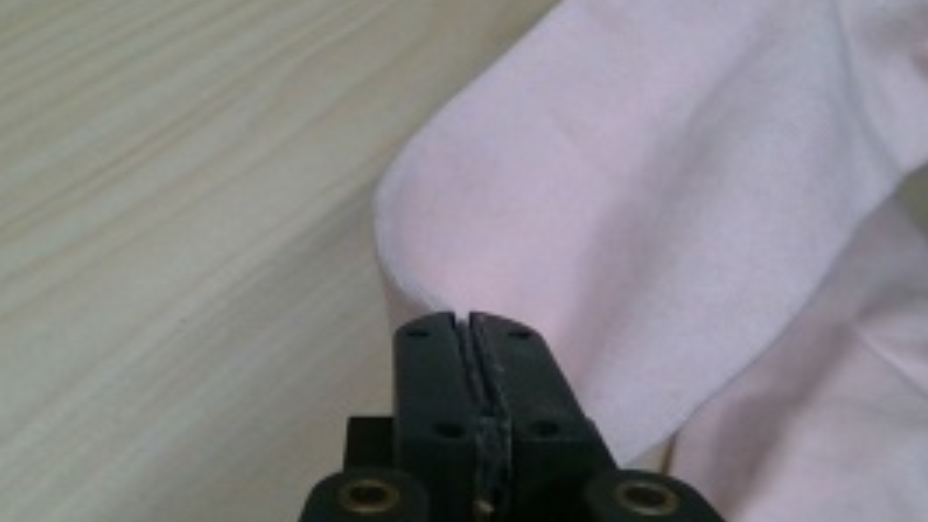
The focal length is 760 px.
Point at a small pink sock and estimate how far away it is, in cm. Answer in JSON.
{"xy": [625, 201], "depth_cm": 13.4}
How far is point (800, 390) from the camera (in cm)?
20.1
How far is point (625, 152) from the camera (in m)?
0.138
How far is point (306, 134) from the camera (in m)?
0.213
